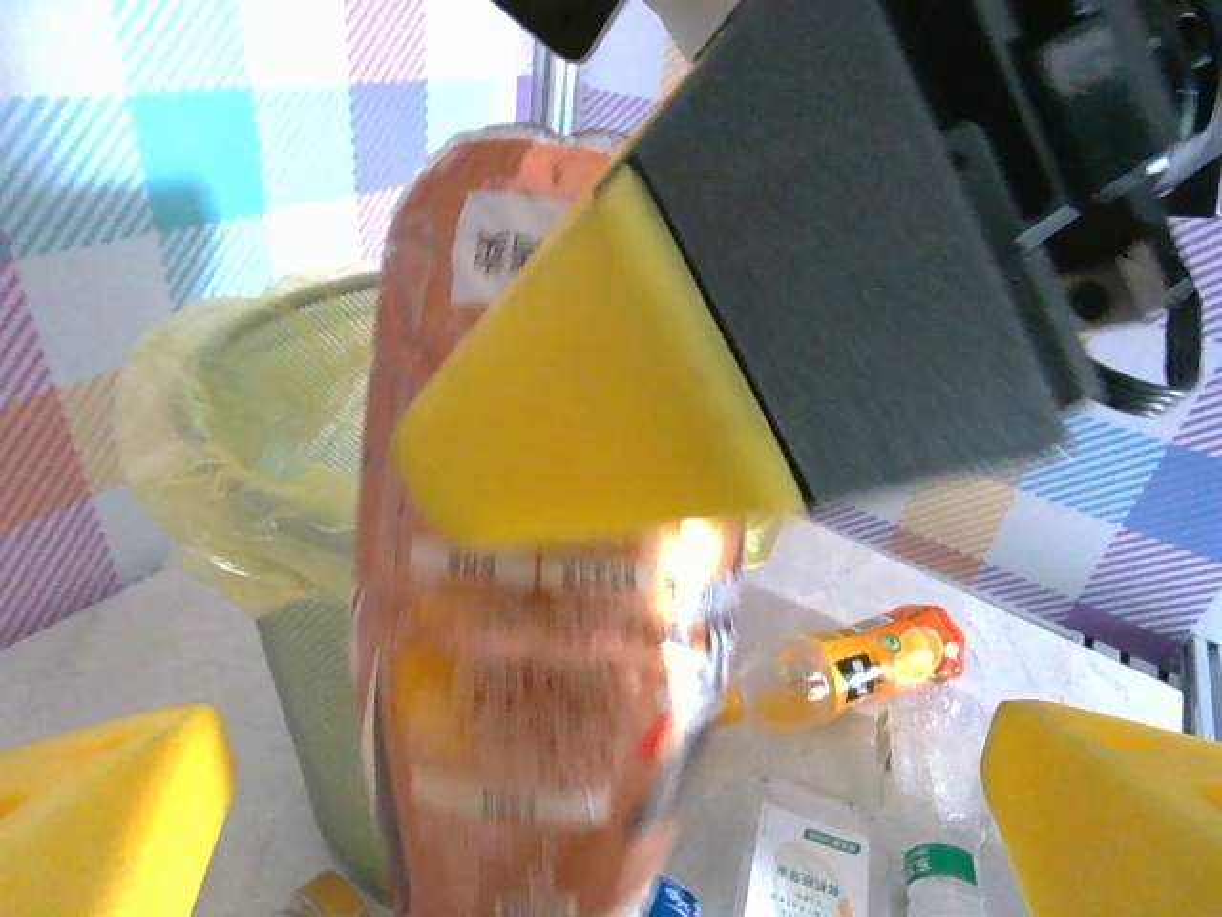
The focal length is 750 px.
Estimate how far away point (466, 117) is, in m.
0.715
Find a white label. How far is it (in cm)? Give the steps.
Location: (808, 868)
Edges: (752, 858), (867, 878)
Span in the image = √((867 - 752)² + (878 - 858)²) = 117 px
Physical span ≈ 6.1 cm
Distance = focal length · physical span / span in the image = 750 · 6.1 / 117 = 39.1 cm
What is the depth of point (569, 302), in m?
0.067
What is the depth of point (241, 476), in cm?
24.3
